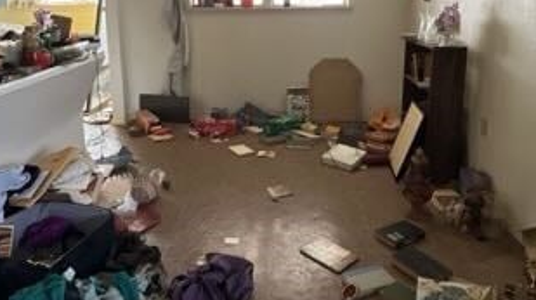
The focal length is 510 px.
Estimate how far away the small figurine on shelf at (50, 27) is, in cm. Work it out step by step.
Opposite edges: (45, 9), (53, 46)
Real span ≈ 25.0 cm
Apparent span = √((53 - 45)² + (46 - 9)²) = 38 px
Depth = focal length × real span / apparent span = 510 × 25.0 / 38 = 335.5 cm
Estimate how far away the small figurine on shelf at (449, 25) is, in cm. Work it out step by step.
Opposite edges: (447, 4), (447, 43)
Real span ≈ 28.4 cm
Apparent span = 43 - 4 = 39 px
Depth = focal length × real span / apparent span = 510 × 28.4 / 39 = 371.4 cm
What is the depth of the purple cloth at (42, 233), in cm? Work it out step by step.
Opposite edges: (18, 246), (70, 222)
Real span ≈ 27.0 cm
Apparent span = √((70 - 18)² + (246 - 222)²) = 57 px
Depth = focal length × real span / apparent span = 510 × 27.0 / 57 = 241.6 cm
